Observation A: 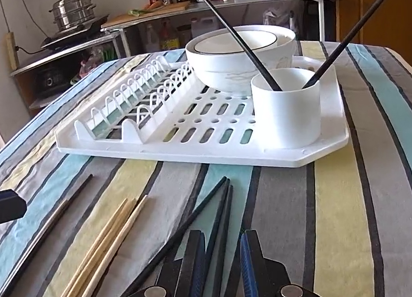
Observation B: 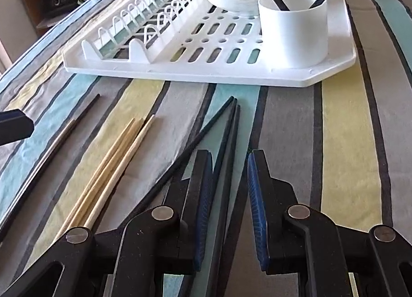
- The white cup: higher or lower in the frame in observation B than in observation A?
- higher
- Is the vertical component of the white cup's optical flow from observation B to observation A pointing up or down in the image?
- down
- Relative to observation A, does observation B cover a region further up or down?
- down
